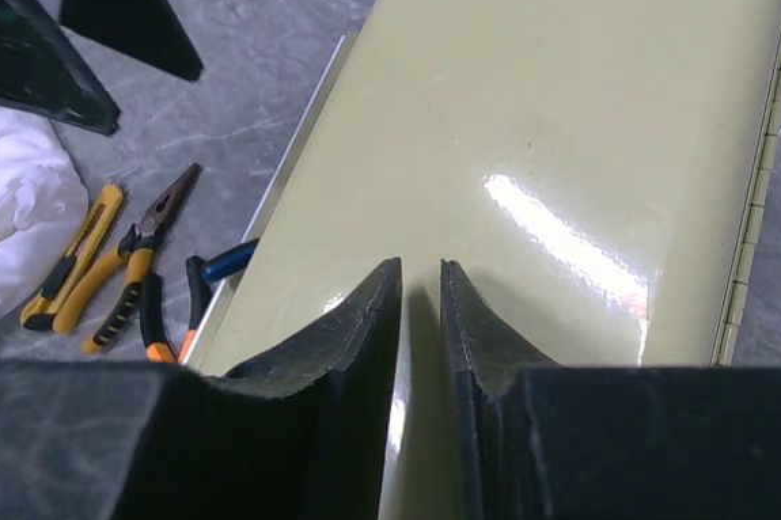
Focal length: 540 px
Left/right offset of the yellow-handled pliers with respect to the end effector? Reply in plain English.
Maybe 230 mm to the left.
Estimate how much forward motion is left before the fingertips draw even with the yellow-handled pliers. Reply in plain English.
155 mm or so.
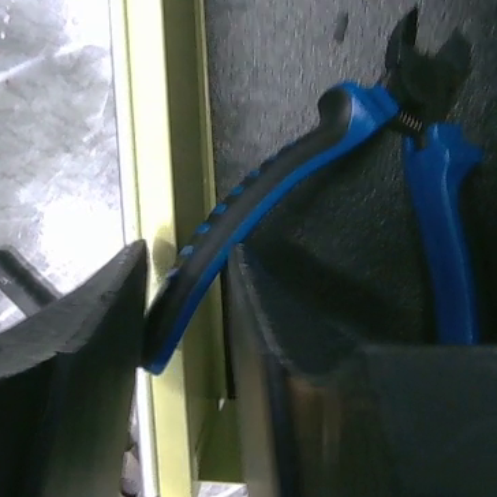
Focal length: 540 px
Left/right offset of the blue pliers with respect to the end effector? Reply in plain English.
Maybe 72 mm to the right.
Estimate how much forward motion is left before the fingertips draw even with the blue pliers. Reply in plain English.
55 mm or so.
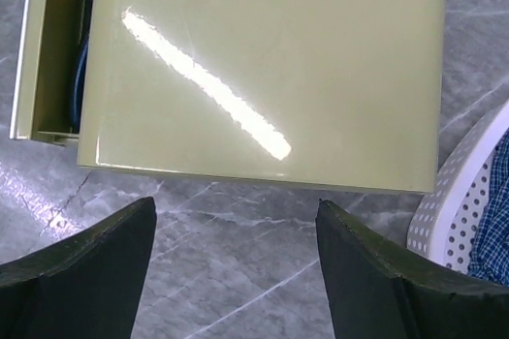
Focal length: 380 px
Left/right offset of the drawer @ 272,56 with respect to the end effector? Reply in plain English.
Maybe 15 mm to the right.
Estimate how much forward motion is left before the fingertips draw even with the drawer @ 272,56. Reply in plain English.
46 mm or so.
